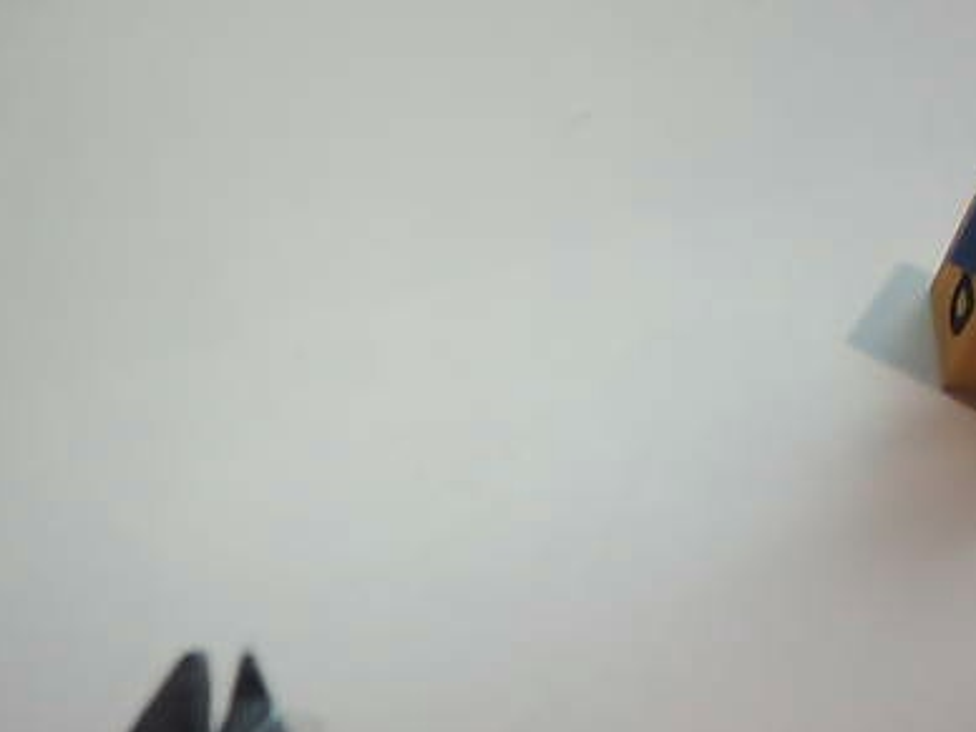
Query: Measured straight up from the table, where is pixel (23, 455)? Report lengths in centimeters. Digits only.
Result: 0.0
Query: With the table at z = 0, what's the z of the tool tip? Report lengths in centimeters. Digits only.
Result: 23.9
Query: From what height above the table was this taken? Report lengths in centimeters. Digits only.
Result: 33.2
